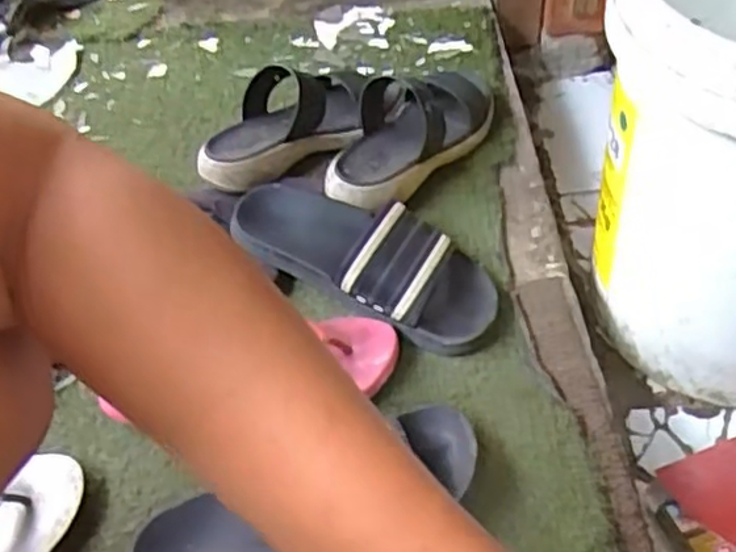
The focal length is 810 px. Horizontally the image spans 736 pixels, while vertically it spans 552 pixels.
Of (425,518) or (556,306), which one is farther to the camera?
(556,306)

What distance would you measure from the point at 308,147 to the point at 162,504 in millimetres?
413

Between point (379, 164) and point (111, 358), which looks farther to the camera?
point (379, 164)

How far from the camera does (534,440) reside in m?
0.644

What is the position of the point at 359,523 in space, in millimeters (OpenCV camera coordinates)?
(-3, 78, 256)

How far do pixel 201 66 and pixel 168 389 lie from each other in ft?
3.126

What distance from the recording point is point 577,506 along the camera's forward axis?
1.994 ft

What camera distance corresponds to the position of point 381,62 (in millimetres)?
1057

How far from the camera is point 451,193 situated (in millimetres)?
838

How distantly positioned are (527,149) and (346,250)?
0.264 m

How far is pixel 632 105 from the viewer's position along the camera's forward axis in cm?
62.8

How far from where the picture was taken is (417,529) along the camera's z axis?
0.839 ft

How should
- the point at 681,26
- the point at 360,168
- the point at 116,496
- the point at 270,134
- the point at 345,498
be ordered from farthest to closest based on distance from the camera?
the point at 270,134, the point at 360,168, the point at 116,496, the point at 681,26, the point at 345,498

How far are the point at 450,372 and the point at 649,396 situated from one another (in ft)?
0.690

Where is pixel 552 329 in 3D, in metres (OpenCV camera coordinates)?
(0.161, 0.046, 0.711)

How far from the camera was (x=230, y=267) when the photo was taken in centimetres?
28.6

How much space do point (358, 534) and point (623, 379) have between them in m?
0.586

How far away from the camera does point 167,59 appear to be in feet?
3.770

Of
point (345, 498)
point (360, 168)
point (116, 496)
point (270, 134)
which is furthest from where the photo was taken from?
point (270, 134)

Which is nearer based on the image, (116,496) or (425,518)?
(425,518)

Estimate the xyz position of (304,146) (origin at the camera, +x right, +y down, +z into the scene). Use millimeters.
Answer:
(-69, -140, 883)

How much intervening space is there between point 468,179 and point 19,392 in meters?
0.597

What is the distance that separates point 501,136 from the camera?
2.898ft
